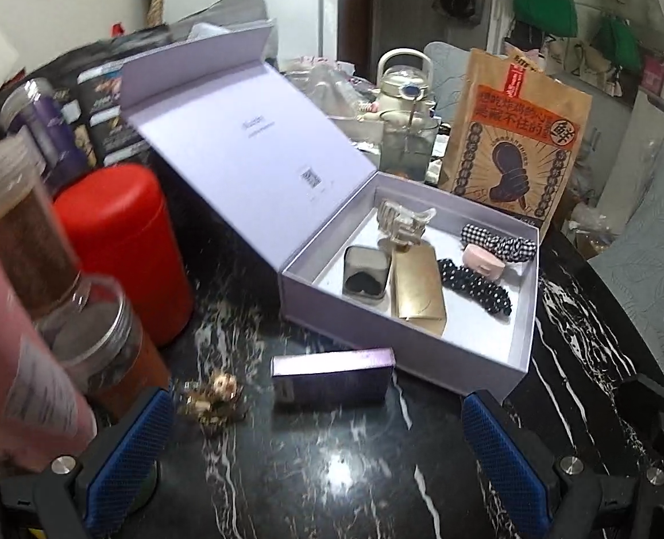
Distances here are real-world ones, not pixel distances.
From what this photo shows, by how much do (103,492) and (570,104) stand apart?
1.541ft

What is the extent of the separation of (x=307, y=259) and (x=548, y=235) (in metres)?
0.381

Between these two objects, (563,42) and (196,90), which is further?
(563,42)

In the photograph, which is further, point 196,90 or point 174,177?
point 174,177

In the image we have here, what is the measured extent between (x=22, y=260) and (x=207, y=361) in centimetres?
18.8

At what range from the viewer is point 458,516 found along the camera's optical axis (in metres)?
0.203

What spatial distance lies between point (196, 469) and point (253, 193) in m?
0.241

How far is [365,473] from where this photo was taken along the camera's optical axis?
231 millimetres

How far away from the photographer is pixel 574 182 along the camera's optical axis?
158.6cm

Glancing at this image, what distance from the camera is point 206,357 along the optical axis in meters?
0.300

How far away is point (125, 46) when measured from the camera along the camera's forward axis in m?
0.281

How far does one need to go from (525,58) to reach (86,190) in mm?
473

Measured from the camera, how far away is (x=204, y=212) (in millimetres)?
422

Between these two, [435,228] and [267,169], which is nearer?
[267,169]

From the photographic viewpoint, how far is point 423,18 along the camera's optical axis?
2.254 m

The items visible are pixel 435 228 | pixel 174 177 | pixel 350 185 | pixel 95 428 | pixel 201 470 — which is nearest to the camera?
pixel 95 428

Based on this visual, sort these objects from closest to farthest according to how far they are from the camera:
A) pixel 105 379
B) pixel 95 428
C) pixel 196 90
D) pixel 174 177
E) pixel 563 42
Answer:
pixel 95 428
pixel 105 379
pixel 196 90
pixel 174 177
pixel 563 42

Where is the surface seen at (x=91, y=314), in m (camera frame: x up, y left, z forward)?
(-0.027, 0.155, 0.189)

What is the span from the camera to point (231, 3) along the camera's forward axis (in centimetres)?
44.6

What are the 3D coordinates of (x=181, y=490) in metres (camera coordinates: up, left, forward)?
(-0.165, 0.111, 0.209)

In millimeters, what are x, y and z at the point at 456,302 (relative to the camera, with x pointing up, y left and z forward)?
(-34, -132, 358)

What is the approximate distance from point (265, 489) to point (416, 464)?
0.116 meters

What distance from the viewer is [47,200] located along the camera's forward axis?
158mm
